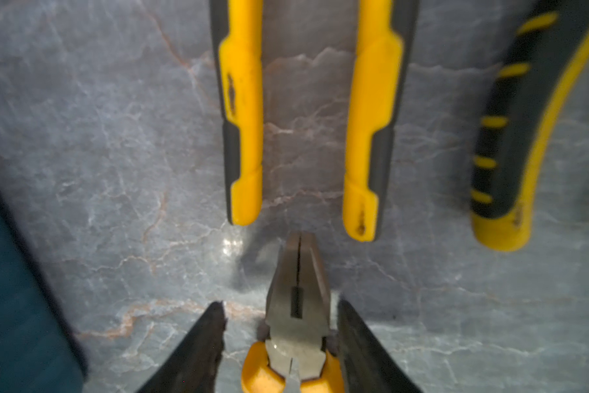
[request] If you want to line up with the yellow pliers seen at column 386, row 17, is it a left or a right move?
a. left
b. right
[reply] b.
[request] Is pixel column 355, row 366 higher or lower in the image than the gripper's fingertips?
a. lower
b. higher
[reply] a.
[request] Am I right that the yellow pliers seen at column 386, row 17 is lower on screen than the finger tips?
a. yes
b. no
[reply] b.
